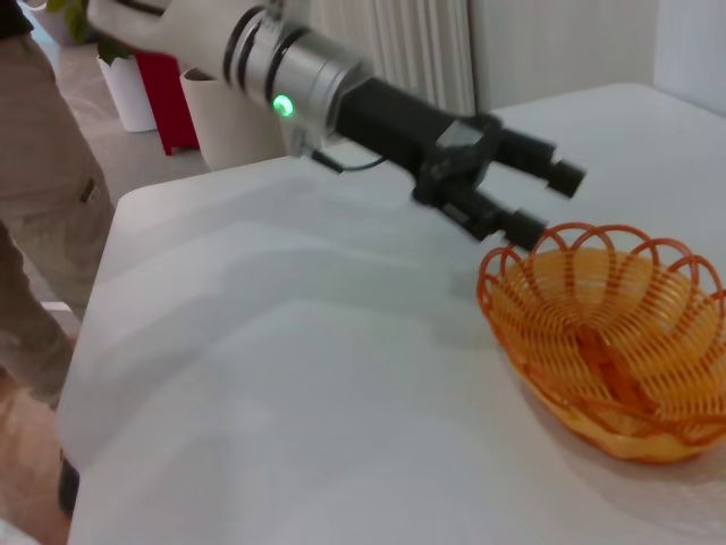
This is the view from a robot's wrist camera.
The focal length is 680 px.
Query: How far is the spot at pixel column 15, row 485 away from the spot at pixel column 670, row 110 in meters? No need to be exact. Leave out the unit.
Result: 1.3
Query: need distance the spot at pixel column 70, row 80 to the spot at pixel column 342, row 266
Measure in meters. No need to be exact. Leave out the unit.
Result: 4.4
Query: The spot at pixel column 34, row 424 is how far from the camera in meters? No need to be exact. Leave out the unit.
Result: 1.5
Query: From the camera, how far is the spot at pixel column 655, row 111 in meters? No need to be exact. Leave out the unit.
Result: 0.7
